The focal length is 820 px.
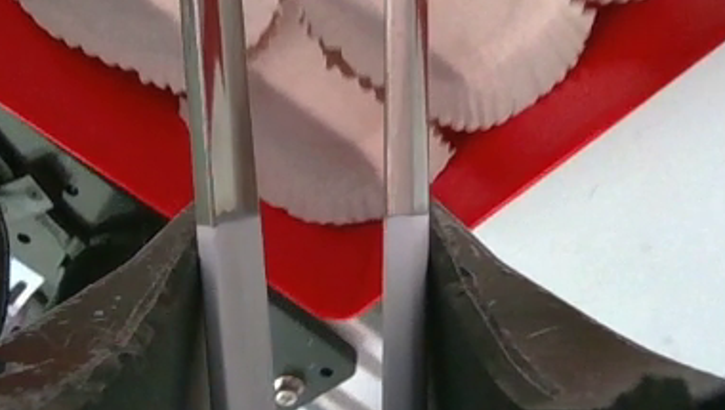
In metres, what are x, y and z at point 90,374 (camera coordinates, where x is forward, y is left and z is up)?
(0.074, 0.024, -0.015)

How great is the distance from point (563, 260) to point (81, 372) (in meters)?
0.288

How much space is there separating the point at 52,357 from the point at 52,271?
0.988 ft

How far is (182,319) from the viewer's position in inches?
4.13

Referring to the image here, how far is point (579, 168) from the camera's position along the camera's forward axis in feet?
1.024

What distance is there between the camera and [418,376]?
12.5 cm

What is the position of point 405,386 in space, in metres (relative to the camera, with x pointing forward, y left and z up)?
(0.126, -0.006, -0.026)

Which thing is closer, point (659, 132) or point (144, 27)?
point (144, 27)

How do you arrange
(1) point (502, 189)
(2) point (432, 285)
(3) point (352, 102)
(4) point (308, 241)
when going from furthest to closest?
(4) point (308, 241)
(3) point (352, 102)
(1) point (502, 189)
(2) point (432, 285)

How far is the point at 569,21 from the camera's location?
0.250 m

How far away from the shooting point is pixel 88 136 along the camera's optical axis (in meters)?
0.265

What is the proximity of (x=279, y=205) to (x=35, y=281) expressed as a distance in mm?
135

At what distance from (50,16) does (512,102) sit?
15.6 centimetres

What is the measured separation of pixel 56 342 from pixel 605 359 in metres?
0.053

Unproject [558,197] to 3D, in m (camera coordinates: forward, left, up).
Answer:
(0.322, -0.074, 0.004)

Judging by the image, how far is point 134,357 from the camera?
8.2 cm

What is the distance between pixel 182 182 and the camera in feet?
0.941

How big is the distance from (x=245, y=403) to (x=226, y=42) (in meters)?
0.053

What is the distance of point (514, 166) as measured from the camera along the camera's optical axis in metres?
0.255

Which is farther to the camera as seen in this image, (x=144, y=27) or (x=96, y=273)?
(x=96, y=273)

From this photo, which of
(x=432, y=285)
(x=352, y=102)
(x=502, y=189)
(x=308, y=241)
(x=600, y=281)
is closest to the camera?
(x=432, y=285)

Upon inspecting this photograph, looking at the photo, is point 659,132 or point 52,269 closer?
point 659,132

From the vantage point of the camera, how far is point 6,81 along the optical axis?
24.8cm
